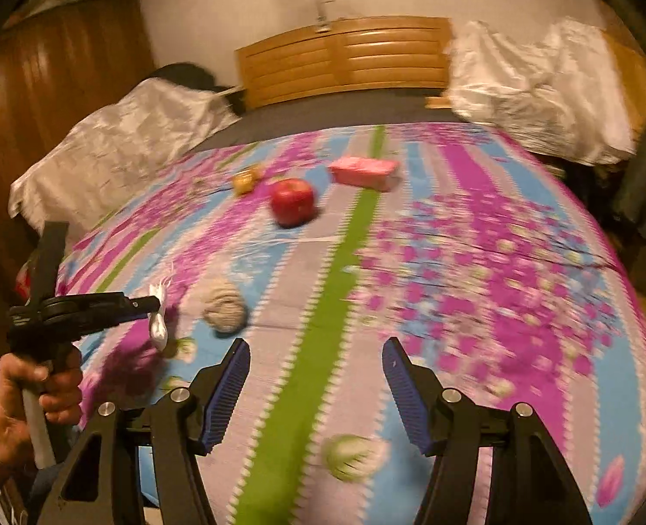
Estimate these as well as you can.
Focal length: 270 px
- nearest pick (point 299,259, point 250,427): point 250,427
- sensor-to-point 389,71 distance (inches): 53.5
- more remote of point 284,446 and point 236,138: point 236,138
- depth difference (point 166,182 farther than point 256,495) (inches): 26.8
